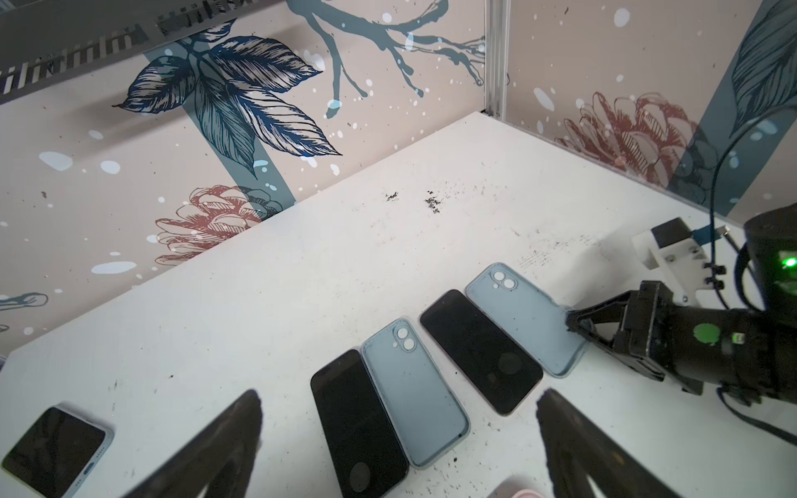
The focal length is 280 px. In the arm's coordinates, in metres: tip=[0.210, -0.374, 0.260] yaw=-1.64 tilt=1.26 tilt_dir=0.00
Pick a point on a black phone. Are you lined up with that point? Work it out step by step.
Black phone: pixel (494, 362)
Spot straight below the gripper: (444, 493)
Error right in the picture ≈ 0.073 m
Error up in the picture ≈ 0.111 m
Picture right, in the arm's axes = (cos(yaw), sin(yaw)) = (cos(-1.64), sin(-1.64)) = (-0.069, -0.998)
Picture up, in the arm's axes = (-sin(yaw), cos(yaw)) = (0.998, -0.069)
Move = error right × picture right + error up × picture up = 0.073 × (-0.069, -0.998) + 0.111 × (0.998, -0.069) = (0.106, -0.081) m
Goal = tip + move = (0.210, -0.374) + (0.106, -0.081) = (0.316, -0.455) m
Distance to move = √(0.106² + (-0.081)²) = 0.133 m
Lined up (within 0.02 m)? 0.133 ≥ 0.02, so no
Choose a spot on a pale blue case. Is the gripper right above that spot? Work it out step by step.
Pale blue case: pixel (421, 405)
Spot straight below the gripper: (444, 493)
Error right in the picture ≈ -0.016 m
Error up in the picture ≈ 0.073 m
Picture right, in the arm's axes = (cos(yaw), sin(yaw)) = (cos(-1.64), sin(-1.64)) = (-0.069, -0.998)
Picture up, in the arm's axes = (-sin(yaw), cos(yaw)) = (0.998, -0.069)
Move = error right × picture right + error up × picture up = -0.016 × (-0.069, -0.998) + 0.073 × (0.998, -0.069) = (0.074, 0.011) m
Goal = tip + move = (0.210, -0.374) + (0.074, 0.011) = (0.284, -0.363) m
Distance to move = √(0.074² + 0.011²) = 0.075 m
Lined up (within 0.02 m)? 0.075 ≥ 0.02, so no
